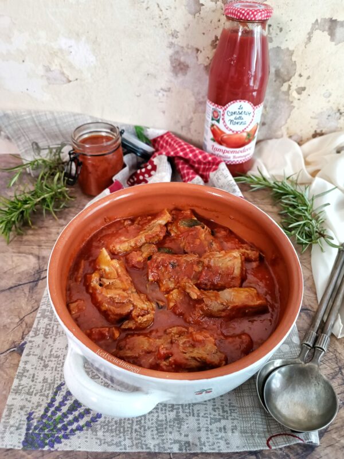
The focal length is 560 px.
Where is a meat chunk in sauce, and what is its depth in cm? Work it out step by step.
Pixel: (172, 350)
Opposite edges: (117, 348), (224, 354)
Apparent span = √((224 − 117)² + (354 − 348)²) = 107 px
Real span ≈ 9.8 cm
Depth = focal length × real span ÷ apparent span = 560 × 9.8 ÷ 107 = 51.3 cm
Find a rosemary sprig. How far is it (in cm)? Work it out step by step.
Pixel: (295, 209)
Opposite edges: (258, 171), (339, 247)
Apparent span = √((339 − 258)² + (247 − 171)²) = 111 px
Real span ≈ 14.1 cm
Depth = focal length × real span ÷ apparent span = 560 × 14.1 ÷ 111 = 71.1 cm
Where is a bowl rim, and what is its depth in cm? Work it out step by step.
Pixel: (164, 374)
Opposite edges: (49, 266), (298, 311)
Apparent span = √((298 − 49)² + (311 − 266)²) = 253 px
Real span ≈ 22.7 cm
Depth = focal length × real span ÷ apparent span = 560 × 22.7 ÷ 253 = 50.2 cm
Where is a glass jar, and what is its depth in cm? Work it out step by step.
Pixel: (96, 155)
Opposite edges: (94, 195), (98, 122)
Apparent span = √((98 − 94)² + (195 − 122)²) = 73 px
Real span ≈ 9.7 cm
Depth = focal length × real span ÷ apparent span = 560 × 9.7 ÷ 73 = 74.4 cm
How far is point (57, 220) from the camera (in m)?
0.723
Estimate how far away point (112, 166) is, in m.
0.737
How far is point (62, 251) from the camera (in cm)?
55.0
